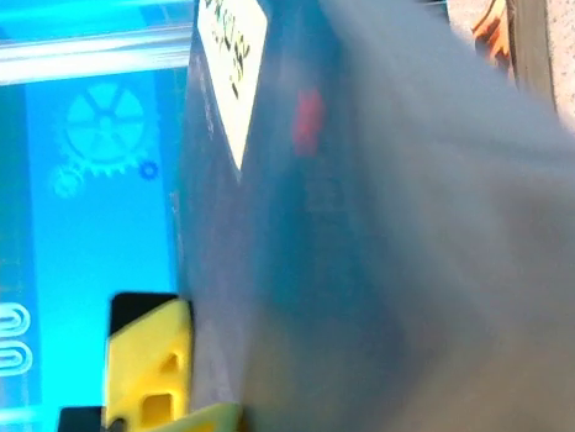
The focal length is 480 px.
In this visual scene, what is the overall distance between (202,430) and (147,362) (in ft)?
0.214

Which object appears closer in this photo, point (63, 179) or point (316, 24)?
point (316, 24)

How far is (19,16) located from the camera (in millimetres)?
638

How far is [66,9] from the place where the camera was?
633mm

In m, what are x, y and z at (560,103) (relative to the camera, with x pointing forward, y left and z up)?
(0.417, -0.230, 0.095)

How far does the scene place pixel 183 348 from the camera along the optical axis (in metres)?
0.137

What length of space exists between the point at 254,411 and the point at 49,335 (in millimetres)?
678

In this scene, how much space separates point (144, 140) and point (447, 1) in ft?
1.484

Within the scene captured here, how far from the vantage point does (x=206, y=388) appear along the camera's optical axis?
120 millimetres

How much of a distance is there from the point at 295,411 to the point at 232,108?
0.071 m

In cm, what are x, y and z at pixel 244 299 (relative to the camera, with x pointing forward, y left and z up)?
(9.7, 0.9, -1.7)

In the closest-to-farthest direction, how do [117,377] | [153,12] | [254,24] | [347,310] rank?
[347,310] → [254,24] → [117,377] → [153,12]

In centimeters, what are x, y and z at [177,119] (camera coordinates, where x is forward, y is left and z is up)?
(71.0, 16.1, 14.0)

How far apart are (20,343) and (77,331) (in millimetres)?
83

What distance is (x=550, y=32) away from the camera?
425 mm

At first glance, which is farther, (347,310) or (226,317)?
(226,317)

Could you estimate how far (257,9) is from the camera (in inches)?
3.88

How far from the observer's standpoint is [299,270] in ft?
0.238

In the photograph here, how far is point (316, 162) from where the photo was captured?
0.070 meters

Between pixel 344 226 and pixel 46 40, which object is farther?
pixel 46 40

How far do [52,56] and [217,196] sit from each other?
0.690 metres

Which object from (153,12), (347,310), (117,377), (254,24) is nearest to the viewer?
(347,310)

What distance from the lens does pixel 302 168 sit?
0.074 metres
